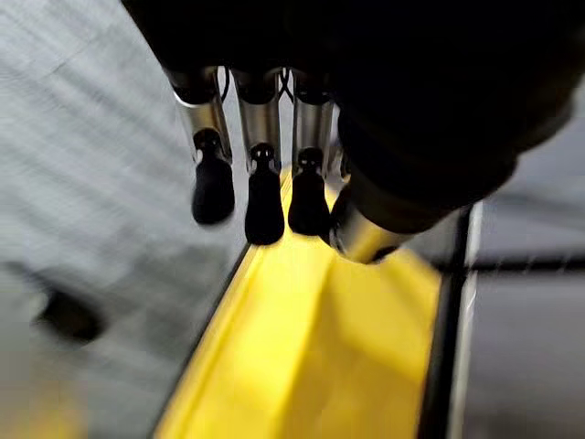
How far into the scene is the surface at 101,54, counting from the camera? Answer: The surface at 101,54 sits about 46.7 cm away.
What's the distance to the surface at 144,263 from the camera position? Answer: Close to 44.4 cm.
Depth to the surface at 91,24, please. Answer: Approximately 46.9 cm.
